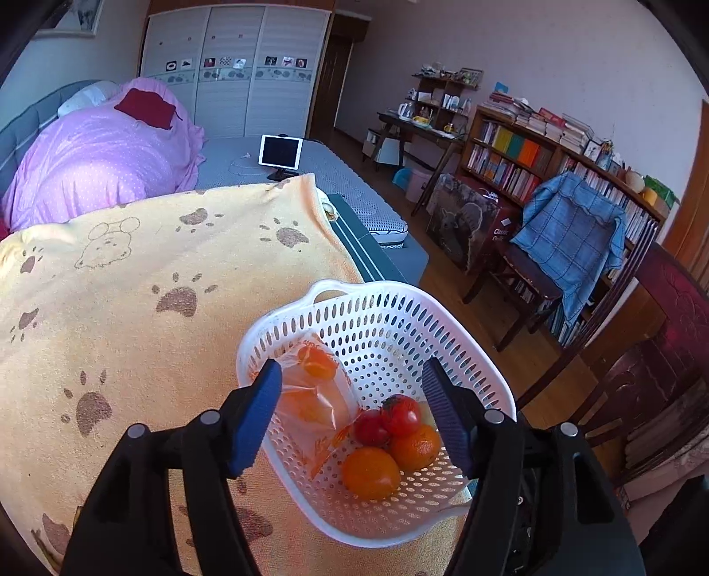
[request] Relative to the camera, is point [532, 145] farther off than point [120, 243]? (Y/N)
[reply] Y
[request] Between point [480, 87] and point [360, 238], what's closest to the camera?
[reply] Point [360, 238]
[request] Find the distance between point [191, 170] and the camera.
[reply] 1.24 m
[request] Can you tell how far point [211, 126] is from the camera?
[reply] 2.68 m
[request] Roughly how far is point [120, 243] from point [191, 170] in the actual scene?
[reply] 1.30 m
